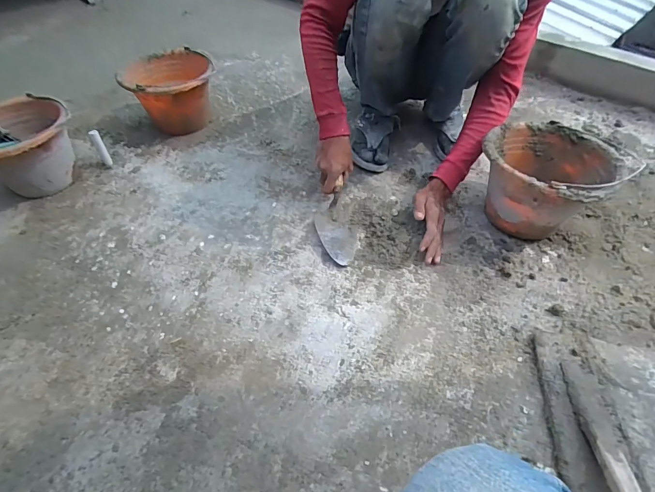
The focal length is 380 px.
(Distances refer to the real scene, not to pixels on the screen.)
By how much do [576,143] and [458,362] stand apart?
1.809 feet

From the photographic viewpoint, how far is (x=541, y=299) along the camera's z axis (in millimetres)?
738

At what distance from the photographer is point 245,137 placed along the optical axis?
114.1cm

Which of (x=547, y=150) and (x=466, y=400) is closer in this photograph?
(x=466, y=400)

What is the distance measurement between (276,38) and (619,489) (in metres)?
1.716

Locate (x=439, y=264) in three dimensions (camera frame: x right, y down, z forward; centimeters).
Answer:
(23.4, 3.8, 79.4)

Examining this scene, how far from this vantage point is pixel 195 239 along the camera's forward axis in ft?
2.858

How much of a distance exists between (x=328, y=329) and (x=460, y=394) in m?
0.250

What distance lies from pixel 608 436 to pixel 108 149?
1.272 meters

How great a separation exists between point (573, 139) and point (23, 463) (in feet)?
3.855

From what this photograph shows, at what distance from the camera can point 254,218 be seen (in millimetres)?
903

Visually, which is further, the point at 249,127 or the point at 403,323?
the point at 249,127

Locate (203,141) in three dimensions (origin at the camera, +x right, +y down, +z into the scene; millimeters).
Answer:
(-368, -309, 1125)

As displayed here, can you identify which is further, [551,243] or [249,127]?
[249,127]

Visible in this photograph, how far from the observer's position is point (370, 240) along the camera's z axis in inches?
33.06

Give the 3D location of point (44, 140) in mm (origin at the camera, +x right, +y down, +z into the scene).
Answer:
(-675, -252, 903)

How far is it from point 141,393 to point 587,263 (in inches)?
35.47

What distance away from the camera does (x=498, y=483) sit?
0.219m

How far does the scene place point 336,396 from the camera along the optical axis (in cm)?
62.9

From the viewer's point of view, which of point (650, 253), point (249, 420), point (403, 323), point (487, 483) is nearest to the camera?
point (487, 483)

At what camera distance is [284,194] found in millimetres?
958

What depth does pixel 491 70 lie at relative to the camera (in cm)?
83.6

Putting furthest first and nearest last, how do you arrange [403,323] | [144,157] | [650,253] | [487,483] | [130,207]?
[144,157]
[130,207]
[650,253]
[403,323]
[487,483]
